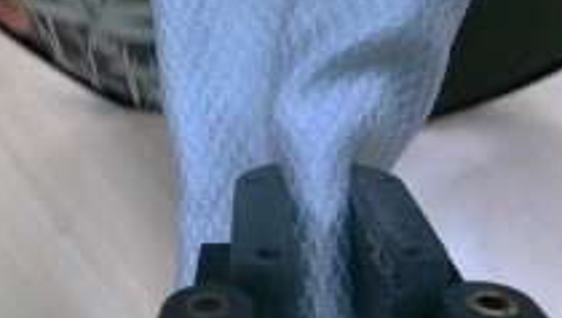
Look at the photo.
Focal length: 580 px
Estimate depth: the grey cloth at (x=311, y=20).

It's about 3.8 in away.

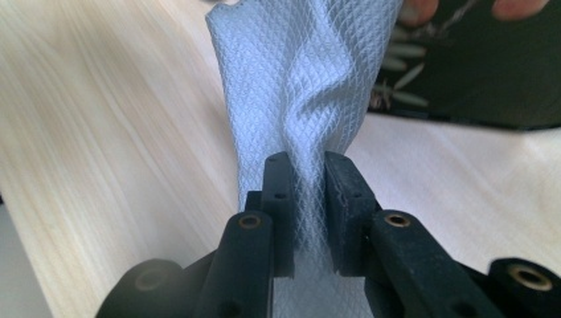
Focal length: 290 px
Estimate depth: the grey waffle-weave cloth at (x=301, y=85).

It's about 3.3 in away.

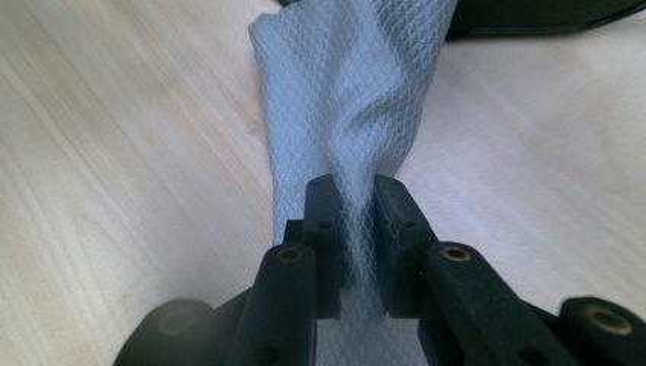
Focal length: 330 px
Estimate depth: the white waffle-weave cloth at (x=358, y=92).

It's about 3.4 in away.

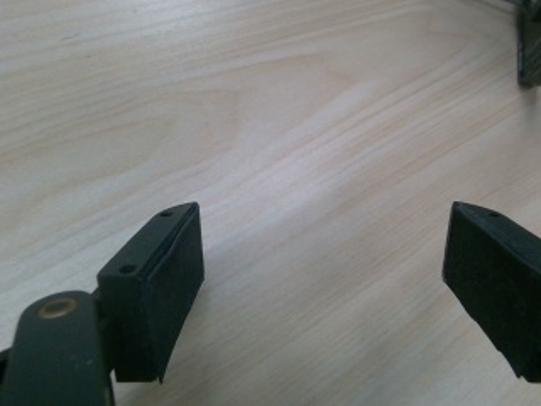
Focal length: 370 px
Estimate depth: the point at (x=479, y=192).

It's about 6.1 in away.

